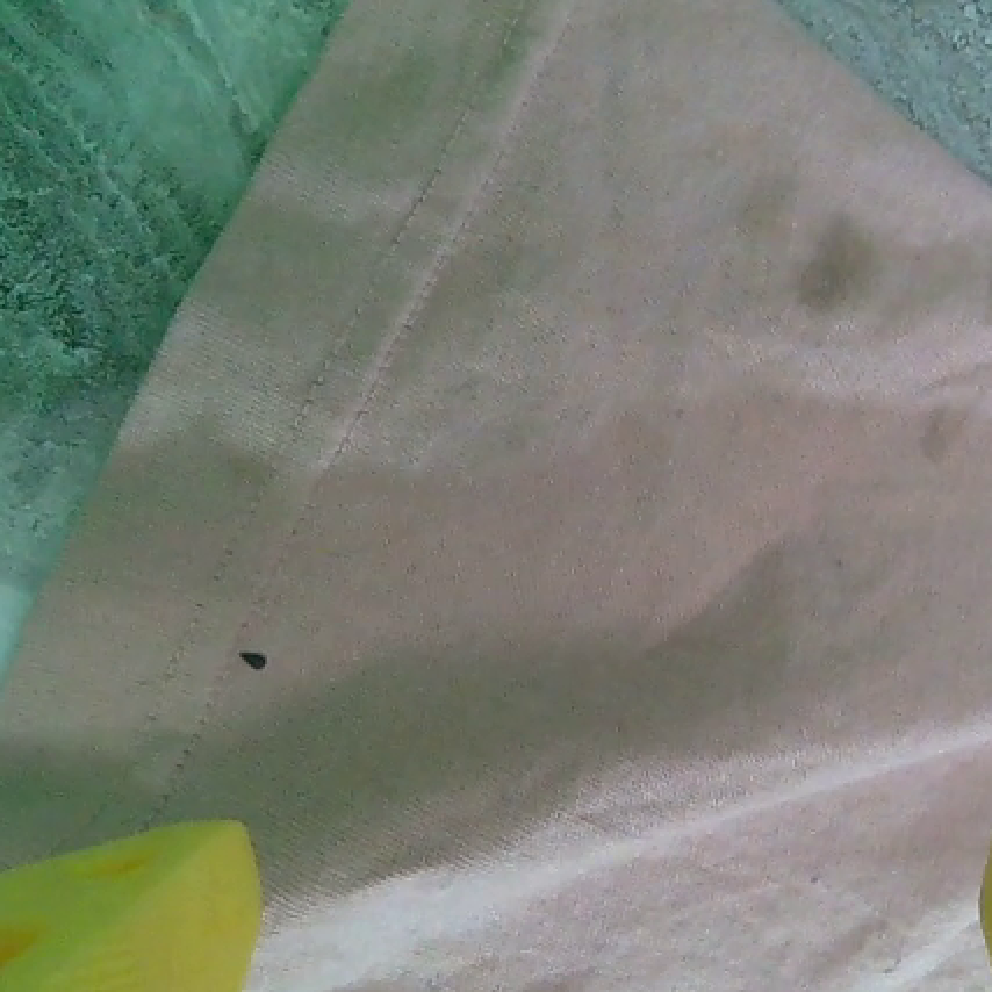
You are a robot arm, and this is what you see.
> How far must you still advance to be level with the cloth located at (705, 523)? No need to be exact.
6 cm.
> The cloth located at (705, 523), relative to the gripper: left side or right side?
Right.
